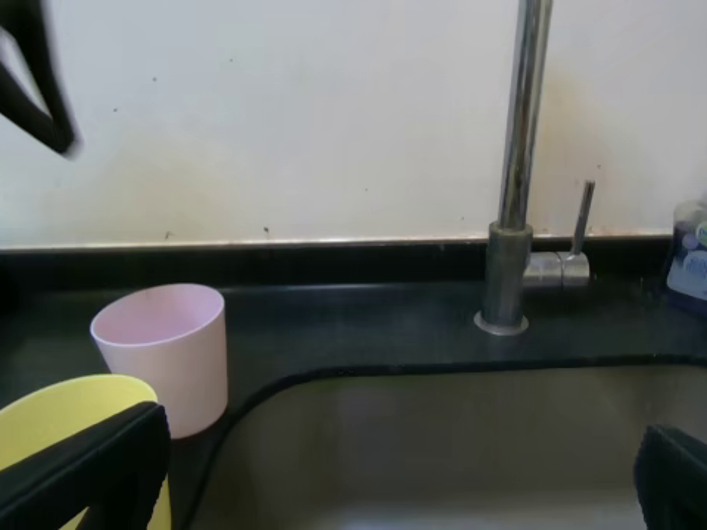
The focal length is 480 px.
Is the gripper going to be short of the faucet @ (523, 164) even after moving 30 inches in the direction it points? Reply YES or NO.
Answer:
NO
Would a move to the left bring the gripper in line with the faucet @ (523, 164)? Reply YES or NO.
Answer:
NO
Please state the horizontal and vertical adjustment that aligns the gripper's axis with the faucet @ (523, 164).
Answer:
right by 3.6 inches, down by 1.3 inches
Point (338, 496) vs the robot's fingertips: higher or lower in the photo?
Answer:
lower
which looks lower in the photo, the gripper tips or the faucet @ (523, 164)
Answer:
the gripper tips
